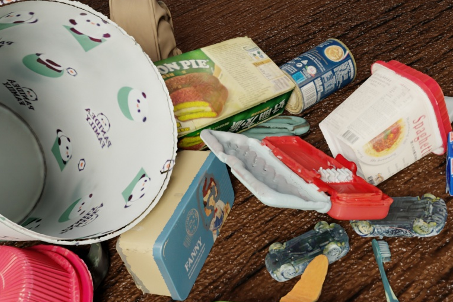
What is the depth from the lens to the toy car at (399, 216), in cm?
58.1
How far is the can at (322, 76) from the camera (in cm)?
81.9
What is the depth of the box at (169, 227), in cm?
60.5
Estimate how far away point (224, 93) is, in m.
0.688
